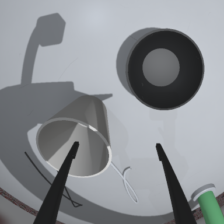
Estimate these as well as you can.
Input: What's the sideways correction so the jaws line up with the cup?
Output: About 3.1 inches to the left.
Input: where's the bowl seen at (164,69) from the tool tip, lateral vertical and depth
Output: Approximately 2.8 inches to the right, 1.4 inches up and 4.8 inches forward.
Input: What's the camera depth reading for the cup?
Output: Depth: 8.6 inches.
